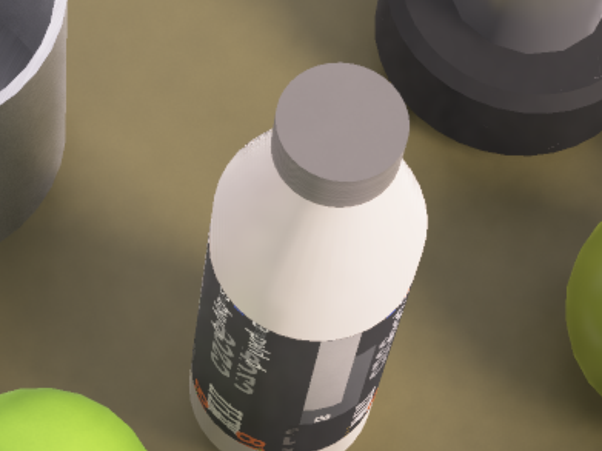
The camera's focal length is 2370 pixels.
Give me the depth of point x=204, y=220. Looks like 69.0cm.
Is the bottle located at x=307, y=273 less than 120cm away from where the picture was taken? Yes
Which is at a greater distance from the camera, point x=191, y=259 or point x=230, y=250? Point x=191, y=259 sits farther back.
